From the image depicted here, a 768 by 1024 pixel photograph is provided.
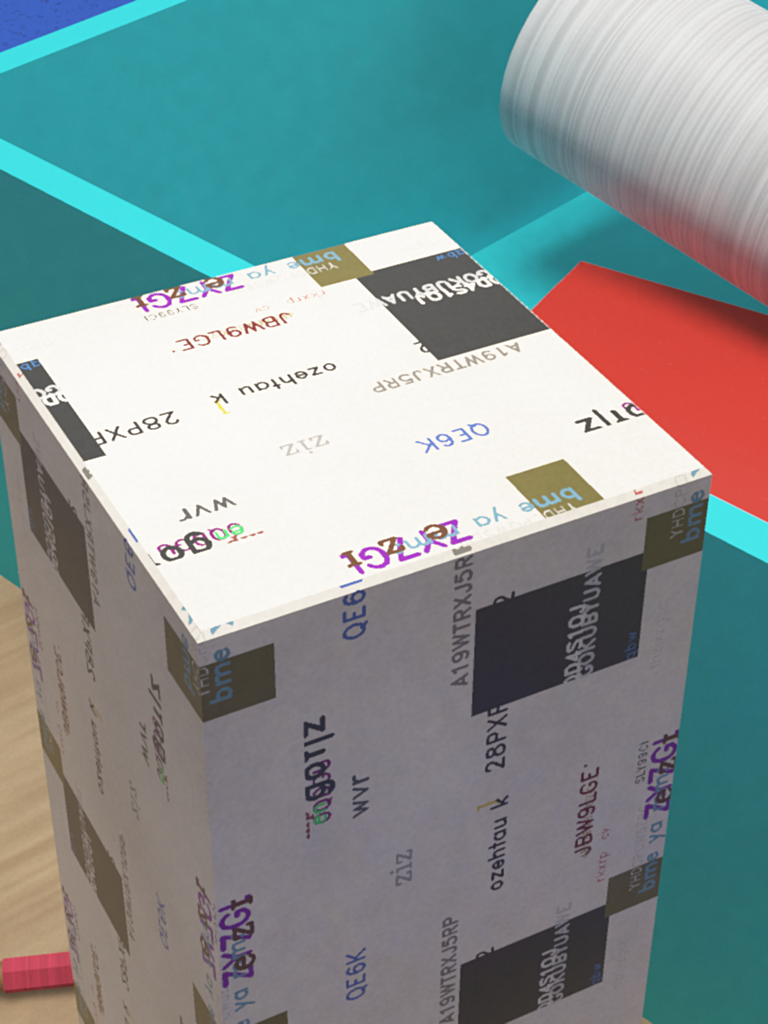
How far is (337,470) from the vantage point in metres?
0.234

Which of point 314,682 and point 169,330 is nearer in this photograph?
point 314,682

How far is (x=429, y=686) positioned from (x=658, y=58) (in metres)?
0.331

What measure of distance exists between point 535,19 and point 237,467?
337 millimetres

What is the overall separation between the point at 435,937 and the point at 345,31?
330mm

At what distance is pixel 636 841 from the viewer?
10.59 inches

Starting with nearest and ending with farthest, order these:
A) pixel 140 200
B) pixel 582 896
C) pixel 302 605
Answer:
pixel 302 605 → pixel 582 896 → pixel 140 200

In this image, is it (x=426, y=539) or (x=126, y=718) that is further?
(x=126, y=718)

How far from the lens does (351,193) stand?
0.564 m

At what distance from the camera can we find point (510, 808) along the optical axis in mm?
252

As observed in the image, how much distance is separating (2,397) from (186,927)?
7.2 centimetres

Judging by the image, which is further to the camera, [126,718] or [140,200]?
[140,200]

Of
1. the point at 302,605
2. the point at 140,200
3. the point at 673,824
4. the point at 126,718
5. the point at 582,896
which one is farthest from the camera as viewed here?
the point at 140,200

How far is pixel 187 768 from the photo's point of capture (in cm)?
22.8

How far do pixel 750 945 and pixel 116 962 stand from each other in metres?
0.122

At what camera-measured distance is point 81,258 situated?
1.343ft

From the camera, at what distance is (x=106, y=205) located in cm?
40.3

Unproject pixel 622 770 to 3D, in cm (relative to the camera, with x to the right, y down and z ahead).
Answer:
(3.1, 3.3, 25.9)

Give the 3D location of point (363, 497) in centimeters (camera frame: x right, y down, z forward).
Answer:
(-0.2, -0.2, 22.9)

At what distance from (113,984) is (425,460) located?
4.46 inches

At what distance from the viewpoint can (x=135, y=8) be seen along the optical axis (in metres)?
0.482

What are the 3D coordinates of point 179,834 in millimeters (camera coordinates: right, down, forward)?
(-25, 39, 241)

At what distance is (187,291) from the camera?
0.266 meters
